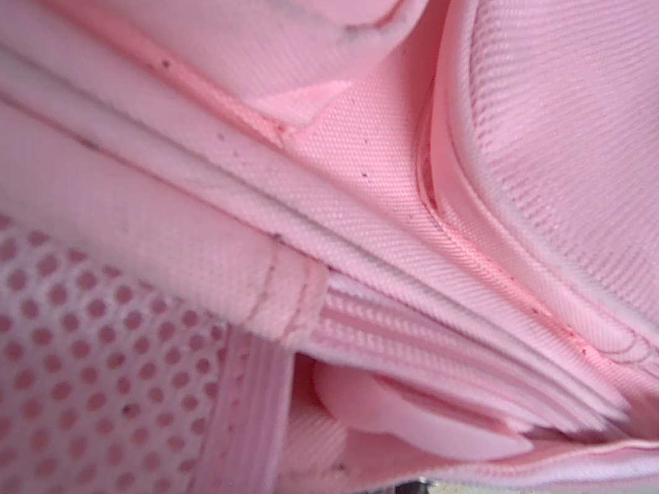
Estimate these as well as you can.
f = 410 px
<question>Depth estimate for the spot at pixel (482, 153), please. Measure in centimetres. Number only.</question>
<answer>7.1</answer>
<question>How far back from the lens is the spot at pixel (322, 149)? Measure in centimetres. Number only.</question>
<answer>6.7</answer>
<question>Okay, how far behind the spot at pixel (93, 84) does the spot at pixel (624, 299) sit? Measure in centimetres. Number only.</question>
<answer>2.8</answer>
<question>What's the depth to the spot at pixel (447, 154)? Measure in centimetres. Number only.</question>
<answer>7.2</answer>
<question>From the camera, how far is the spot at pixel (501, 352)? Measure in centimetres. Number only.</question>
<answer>7.8</answer>
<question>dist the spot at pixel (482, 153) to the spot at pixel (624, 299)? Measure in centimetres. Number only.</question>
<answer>4.4</answer>
